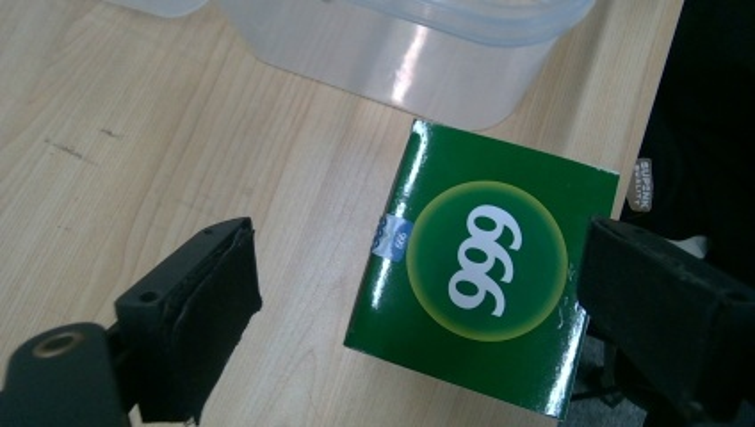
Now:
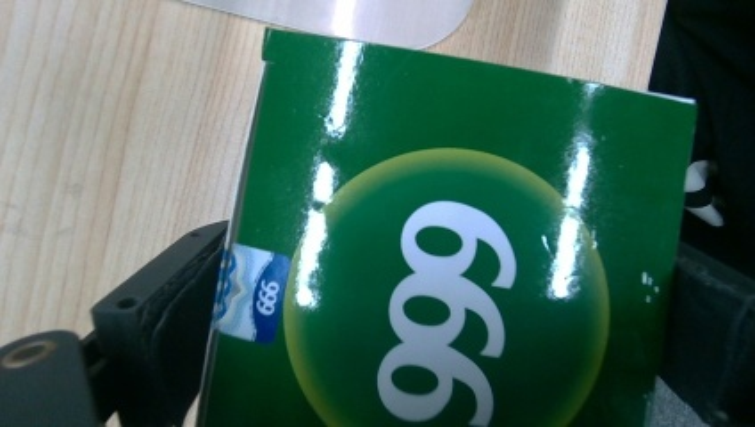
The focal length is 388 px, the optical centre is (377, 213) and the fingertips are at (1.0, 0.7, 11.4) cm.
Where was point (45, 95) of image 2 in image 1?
[241, 133]
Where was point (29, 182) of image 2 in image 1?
[222, 184]
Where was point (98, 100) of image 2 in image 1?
[272, 139]
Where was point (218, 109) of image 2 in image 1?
[345, 152]
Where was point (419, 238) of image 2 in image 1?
[475, 221]
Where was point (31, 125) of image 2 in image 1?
[229, 150]
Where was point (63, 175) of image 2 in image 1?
[242, 182]
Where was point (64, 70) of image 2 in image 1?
[255, 119]
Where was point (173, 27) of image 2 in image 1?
[325, 100]
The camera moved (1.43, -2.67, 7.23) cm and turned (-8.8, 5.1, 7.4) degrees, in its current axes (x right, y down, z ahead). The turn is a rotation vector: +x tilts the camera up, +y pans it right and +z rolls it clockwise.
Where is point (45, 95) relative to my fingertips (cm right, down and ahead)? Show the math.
In image 1: (241, 133)
Lens distortion: small
Corrected for the turn = (241, 133) rotated by (8.8, -5.1, -7.4) degrees = (180, 86)
Disparity in x = 180 - 45 = 135 px
Pixels from centre = 180 - 377 = -197 px
Depth = (focal length * move right - pixels from centre * move ahead) / disparity = (388 * 1.43 - (-197) * 7.23) / 135 = (554.84 - (-1424.31)) / 135 = 1979.15 / 135 = 14.7 cm
Right of the camera: about -12.7 cm
Down from the camera: about -4.6 cm
From the fingertips = (right, down, depth) - fingertips = (-12.7, -4.6, 14.7) - (1.0, 0.7, 11.4) = (-13.7, -5.3, 3.3) cm
Between the fingers? no
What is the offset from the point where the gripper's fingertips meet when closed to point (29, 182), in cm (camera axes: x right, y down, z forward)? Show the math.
In image 1: (222, 184)
Lens distortion: small
Corrected for the turn = (222, 184) rotated by (8.8, -5.1, -7.4) degrees = (170, 145)
Disparity in x = 170 - 29 = 141 px
Pixels from centre = 170 - 377 = -207 px
Depth = (focal length * move right - pixels from centre * move ahead) / disparity = (388 * 1.43 - (-207) * 7.23) / 141 = (554.84 - (-1496.61)) / 141 = 2051.45 / 141 = 14.5 cm
Right of the camera: about -13.2 cm
Down from the camera: about -1.2 cm
From the fingertips = (right, down, depth) - fingertips = (-13.2, -1.2, 14.5) - (1.0, 0.7, 11.4) = (-14.2, -1.9, 3.1) cm
Between the fingers? no
